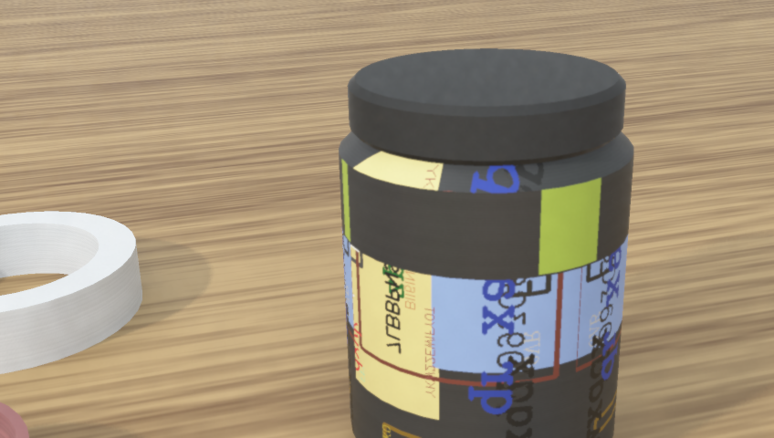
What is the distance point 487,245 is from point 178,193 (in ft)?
1.044

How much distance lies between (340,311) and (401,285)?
0.138 meters

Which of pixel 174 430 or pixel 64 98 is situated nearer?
pixel 174 430

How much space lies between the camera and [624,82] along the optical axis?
250 millimetres

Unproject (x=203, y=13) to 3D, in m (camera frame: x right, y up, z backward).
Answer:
(-0.219, 0.246, -1.122)

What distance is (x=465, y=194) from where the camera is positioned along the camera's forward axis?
0.227m

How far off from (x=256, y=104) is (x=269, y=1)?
0.540 m

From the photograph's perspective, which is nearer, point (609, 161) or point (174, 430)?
point (609, 161)

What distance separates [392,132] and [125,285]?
178 mm

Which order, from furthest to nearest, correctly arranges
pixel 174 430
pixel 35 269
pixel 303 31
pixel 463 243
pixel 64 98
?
1. pixel 303 31
2. pixel 64 98
3. pixel 35 269
4. pixel 174 430
5. pixel 463 243

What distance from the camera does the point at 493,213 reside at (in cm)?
22.8

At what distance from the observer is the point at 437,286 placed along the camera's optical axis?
23.8 cm

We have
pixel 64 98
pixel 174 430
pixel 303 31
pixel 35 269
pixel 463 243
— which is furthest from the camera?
pixel 303 31

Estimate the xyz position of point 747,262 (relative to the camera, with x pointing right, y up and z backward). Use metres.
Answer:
(0.158, -0.019, -0.412)

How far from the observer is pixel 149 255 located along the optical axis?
436 millimetres

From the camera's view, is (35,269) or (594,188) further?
(35,269)

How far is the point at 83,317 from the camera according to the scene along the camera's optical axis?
350 mm

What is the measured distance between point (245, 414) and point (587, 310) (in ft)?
0.408

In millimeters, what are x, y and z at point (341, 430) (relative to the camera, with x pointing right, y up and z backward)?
(-14, -67, -300)

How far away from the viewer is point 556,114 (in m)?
0.225

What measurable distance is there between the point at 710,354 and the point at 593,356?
10.5cm

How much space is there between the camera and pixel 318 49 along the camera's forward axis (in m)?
0.892

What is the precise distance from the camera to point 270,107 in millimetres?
691
